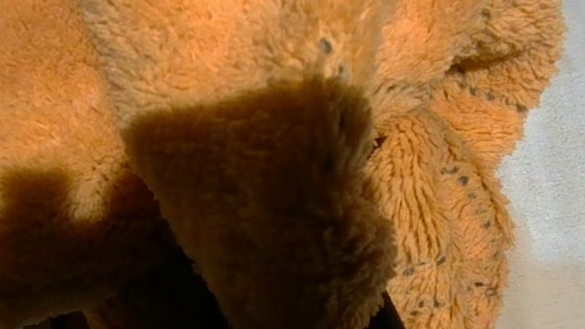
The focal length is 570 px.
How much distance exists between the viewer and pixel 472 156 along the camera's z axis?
0.123 m

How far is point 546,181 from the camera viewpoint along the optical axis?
17.5 centimetres

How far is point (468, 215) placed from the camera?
0.399 feet

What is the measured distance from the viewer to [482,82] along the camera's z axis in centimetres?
12.7

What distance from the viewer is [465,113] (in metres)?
0.127

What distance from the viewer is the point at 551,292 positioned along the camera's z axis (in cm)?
17.2
